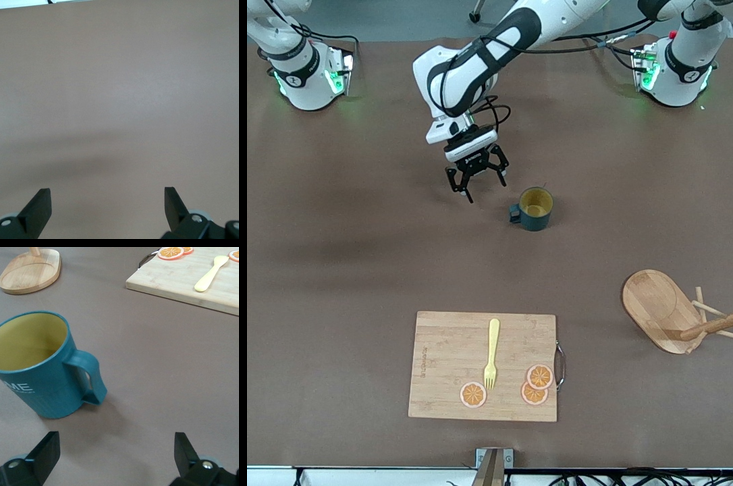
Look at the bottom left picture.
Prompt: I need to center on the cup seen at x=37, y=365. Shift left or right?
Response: left

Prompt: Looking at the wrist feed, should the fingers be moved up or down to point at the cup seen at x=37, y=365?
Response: up

